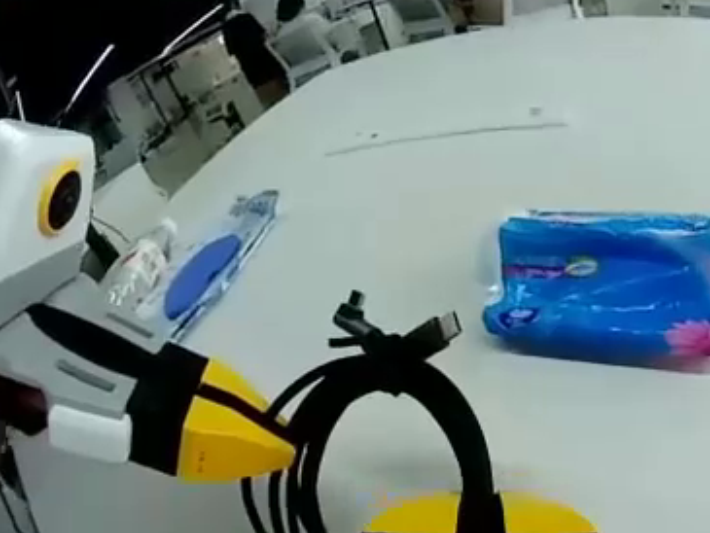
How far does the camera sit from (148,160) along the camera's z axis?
4603 mm

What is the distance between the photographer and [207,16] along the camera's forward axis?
4288mm

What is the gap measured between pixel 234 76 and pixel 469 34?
3.708m

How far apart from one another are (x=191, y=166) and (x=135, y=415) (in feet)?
15.275

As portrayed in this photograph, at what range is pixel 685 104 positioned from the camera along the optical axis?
0.290 metres

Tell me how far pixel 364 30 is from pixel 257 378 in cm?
379.4

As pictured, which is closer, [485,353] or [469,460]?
[469,460]

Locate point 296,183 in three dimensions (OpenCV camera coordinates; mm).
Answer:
(-73, -98, 484)

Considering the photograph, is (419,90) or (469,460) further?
(419,90)

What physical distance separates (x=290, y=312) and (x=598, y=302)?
209 mm

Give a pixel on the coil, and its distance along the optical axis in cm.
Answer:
(391, 438), 18.6 cm

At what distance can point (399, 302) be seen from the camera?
25.4 cm

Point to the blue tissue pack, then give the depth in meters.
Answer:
[615,286], 0.168 meters

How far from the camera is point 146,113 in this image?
4.468 metres

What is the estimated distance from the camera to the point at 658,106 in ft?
0.998

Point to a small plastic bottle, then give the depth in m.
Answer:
[139,267], 0.445 m

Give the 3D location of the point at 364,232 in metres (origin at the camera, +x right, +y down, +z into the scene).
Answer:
(0.007, -0.027, 0.332)

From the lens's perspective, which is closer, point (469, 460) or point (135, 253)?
point (469, 460)

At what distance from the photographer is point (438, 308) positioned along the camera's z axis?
234mm

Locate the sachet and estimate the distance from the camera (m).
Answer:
(216, 263), 0.405 m

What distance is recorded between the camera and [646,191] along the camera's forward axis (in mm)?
226
